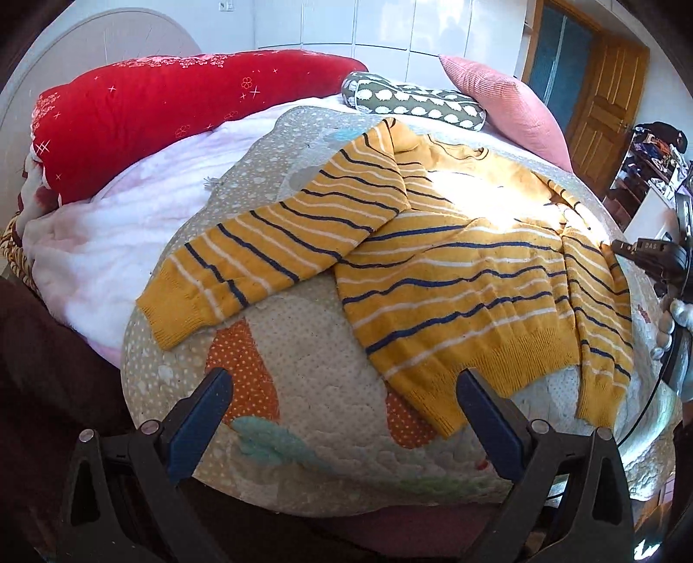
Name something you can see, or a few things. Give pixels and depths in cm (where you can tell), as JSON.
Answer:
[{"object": "pink pillow", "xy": [506, 99], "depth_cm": 42.4}, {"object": "white fleece blanket", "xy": [113, 243]}, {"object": "wooden door", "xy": [607, 108]}, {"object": "patterned quilt", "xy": [303, 367], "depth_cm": 17.9}, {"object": "green patterned cushion", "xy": [416, 104], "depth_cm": 56.1}, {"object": "yellow sweater", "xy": [454, 277], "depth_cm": 22.4}]

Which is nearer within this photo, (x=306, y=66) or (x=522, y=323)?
(x=522, y=323)

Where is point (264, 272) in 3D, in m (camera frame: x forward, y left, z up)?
(0.208, 0.065, 0.016)

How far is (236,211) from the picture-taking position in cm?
28.5

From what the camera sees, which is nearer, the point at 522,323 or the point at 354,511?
the point at 522,323

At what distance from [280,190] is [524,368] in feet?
1.109

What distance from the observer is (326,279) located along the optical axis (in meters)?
0.222

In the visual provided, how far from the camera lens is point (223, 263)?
8.48 inches

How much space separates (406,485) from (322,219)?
0.839 feet

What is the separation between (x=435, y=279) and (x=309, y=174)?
0.808 ft

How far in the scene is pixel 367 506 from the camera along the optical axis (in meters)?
0.227

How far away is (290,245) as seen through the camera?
23.3 cm

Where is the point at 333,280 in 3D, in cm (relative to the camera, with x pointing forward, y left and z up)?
(22.2, 1.0, 1.0)

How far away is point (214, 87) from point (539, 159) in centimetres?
87.6

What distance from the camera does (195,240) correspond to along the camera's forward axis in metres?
0.227

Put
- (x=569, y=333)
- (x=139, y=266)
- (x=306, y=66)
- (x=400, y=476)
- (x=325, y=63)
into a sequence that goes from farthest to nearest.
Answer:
(x=325, y=63) > (x=306, y=66) > (x=139, y=266) > (x=569, y=333) > (x=400, y=476)

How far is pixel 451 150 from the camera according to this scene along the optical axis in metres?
0.434

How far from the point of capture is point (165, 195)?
0.310 metres
